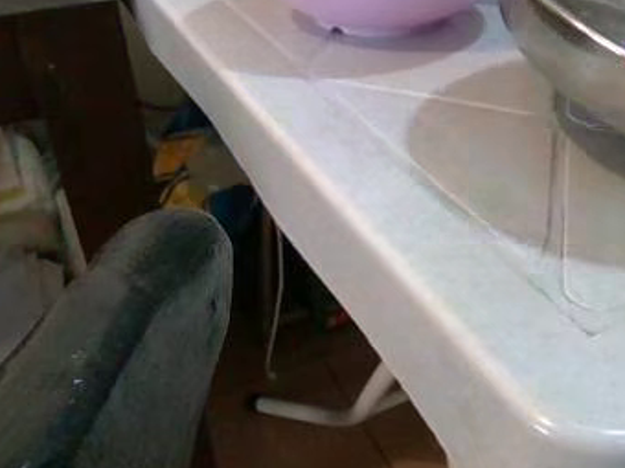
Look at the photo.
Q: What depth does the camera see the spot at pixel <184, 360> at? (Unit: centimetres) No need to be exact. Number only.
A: 9
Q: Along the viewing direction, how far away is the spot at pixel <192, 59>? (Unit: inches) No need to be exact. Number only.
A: 15
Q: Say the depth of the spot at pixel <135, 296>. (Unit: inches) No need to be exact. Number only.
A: 3
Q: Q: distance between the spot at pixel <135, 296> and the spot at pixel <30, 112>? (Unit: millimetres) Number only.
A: 474
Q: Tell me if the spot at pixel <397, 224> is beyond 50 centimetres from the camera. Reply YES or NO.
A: NO
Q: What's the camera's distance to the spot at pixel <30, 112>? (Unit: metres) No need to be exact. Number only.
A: 0.51
